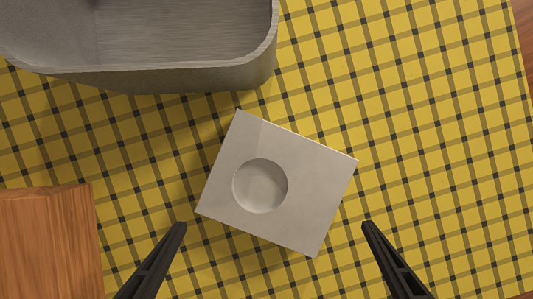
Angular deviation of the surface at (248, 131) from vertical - 90 degrees
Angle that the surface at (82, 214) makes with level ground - 90 degrees
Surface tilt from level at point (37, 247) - 0 degrees
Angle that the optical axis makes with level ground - 85 degrees
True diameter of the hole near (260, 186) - 3.3 centimeters
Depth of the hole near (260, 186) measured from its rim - 0.6 centimeters
